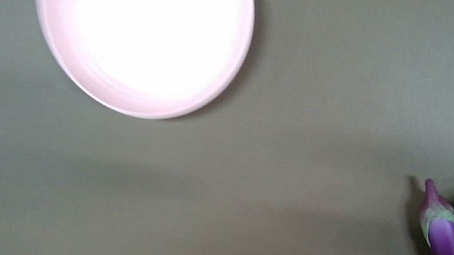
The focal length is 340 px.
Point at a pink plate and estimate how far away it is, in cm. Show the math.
Position in the image: (150, 35)
Edge pixels: (46, 39), (251, 39)
Apparent size = 251 - 46 = 205 px
Actual size ≈ 19.4 cm
Depth = focal length · actual size / apparent size = 340 · 19.4 / 205 = 32.2 cm
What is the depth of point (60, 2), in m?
0.318
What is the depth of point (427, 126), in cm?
35.4
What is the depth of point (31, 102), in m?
0.354
